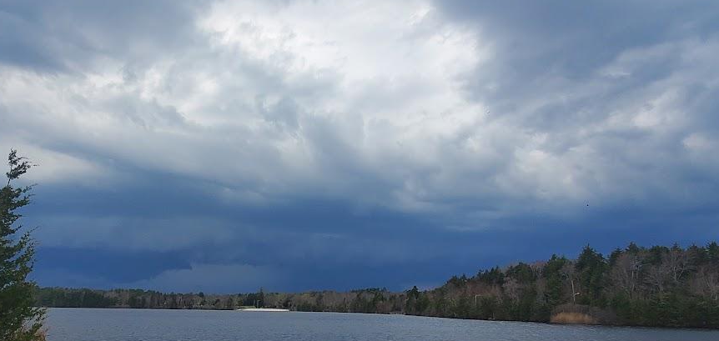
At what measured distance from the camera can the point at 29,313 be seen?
14075mm

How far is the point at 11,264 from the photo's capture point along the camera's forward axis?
14204 mm

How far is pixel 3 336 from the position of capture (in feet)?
44.0

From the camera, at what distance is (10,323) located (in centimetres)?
1368

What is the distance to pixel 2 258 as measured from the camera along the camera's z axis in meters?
14.1

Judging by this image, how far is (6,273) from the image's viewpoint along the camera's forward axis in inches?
555

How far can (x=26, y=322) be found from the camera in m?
14.9

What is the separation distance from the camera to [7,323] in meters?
13.6
